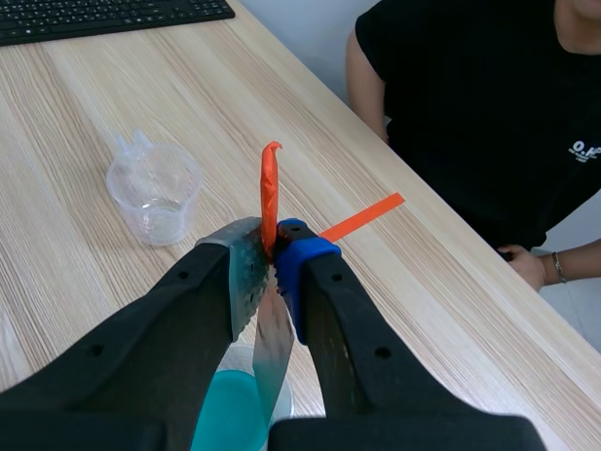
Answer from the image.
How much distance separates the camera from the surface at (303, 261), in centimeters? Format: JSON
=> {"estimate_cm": 10.1}
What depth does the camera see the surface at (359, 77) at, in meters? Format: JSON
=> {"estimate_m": 0.712}
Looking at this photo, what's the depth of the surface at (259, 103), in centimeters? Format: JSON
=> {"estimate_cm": 63.2}
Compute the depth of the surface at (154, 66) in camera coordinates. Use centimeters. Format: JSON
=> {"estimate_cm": 62.4}
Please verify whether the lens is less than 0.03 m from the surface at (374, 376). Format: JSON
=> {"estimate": false}
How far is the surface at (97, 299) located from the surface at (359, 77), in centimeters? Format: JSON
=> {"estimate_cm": 57.4}
